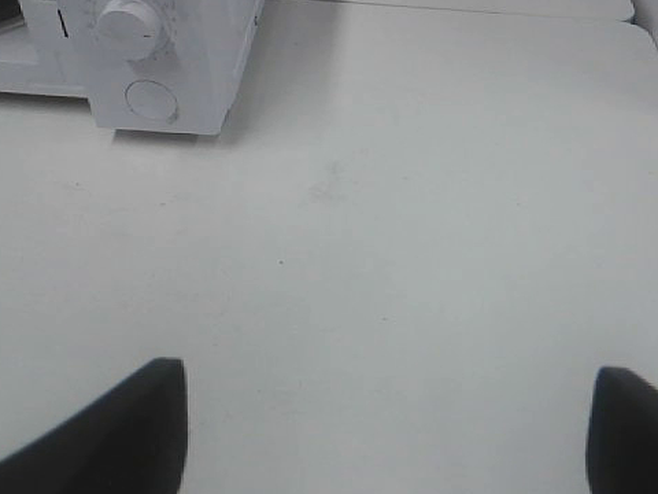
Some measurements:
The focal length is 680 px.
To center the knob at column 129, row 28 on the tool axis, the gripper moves 6.4 inches to the left and 1.4 inches up.
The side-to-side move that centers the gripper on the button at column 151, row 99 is 6.6 inches to the left.
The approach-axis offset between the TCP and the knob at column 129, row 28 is 14.2 inches.
